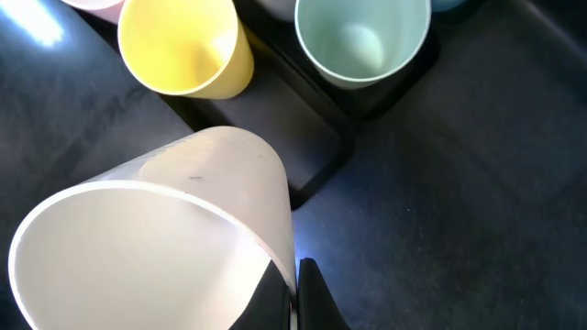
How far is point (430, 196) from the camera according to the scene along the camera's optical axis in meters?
0.272

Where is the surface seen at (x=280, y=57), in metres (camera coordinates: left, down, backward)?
(0.012, -0.102, -0.272)

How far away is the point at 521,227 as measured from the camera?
0.879 ft

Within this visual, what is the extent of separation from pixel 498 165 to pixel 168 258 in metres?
0.276

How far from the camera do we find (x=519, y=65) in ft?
0.841

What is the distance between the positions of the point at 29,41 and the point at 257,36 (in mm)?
228

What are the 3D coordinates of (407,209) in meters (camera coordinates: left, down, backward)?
(-0.105, 0.037, -0.275)

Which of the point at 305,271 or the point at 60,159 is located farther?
the point at 60,159

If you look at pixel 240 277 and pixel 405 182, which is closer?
pixel 240 277

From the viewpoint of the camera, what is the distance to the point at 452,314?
0.916 feet

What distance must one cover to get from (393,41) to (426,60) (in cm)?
4.0

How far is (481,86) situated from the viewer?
0.260 meters

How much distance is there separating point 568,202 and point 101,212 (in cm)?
34.9

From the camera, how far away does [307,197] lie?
0.281 metres

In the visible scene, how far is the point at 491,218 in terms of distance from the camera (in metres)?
0.269

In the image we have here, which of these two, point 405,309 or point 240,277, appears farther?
point 405,309

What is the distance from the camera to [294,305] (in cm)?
7.6

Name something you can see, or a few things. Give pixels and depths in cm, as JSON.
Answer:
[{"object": "yellow cup", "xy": [183, 46], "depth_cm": 24.5}, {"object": "white cup", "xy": [157, 239], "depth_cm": 13.0}]
